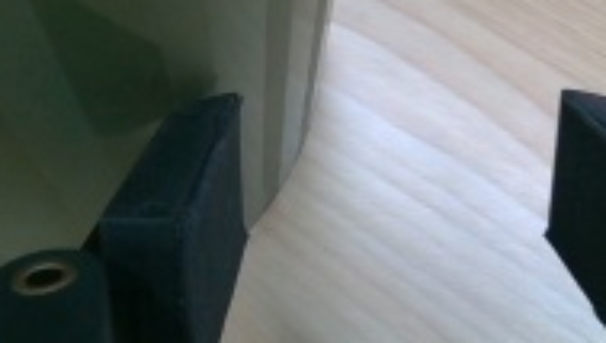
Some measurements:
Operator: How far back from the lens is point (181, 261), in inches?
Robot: I'd say 2.8 inches.
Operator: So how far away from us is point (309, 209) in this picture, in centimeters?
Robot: I'd estimate 16.8 centimeters.
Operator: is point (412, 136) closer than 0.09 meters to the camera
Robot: no
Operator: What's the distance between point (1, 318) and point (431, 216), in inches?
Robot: My estimate is 4.7 inches.
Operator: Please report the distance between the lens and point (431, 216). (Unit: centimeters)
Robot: The camera is 16.7 centimeters from point (431, 216).
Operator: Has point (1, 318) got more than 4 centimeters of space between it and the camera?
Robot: yes
